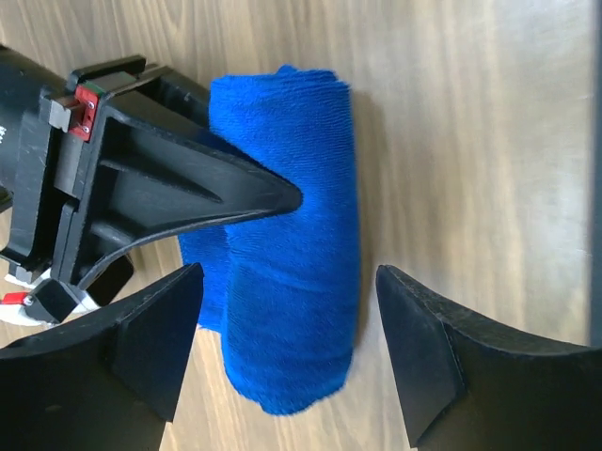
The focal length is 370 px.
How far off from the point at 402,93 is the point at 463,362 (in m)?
0.127

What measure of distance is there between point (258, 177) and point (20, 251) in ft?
0.372

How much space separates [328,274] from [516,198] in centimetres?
8.7

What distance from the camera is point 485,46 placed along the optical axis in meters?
0.147

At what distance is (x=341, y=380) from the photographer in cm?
18.2

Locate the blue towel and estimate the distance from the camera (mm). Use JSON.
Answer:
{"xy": [301, 235], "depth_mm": 159}

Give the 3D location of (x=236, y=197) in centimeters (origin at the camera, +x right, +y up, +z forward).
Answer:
(-2.8, 1.4, 15.2)

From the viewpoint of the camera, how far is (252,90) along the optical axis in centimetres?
14.6

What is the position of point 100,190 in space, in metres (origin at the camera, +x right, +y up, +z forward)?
(-0.084, 0.017, 0.151)

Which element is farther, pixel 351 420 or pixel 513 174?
pixel 351 420

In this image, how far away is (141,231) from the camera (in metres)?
0.162

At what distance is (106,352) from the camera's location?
7.8cm

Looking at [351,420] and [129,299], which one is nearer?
[129,299]

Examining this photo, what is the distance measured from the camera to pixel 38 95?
5.76 inches

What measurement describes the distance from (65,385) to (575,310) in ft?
0.604

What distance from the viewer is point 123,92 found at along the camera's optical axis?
14.2 centimetres

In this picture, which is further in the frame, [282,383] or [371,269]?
[371,269]

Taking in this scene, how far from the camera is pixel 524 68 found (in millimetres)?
144
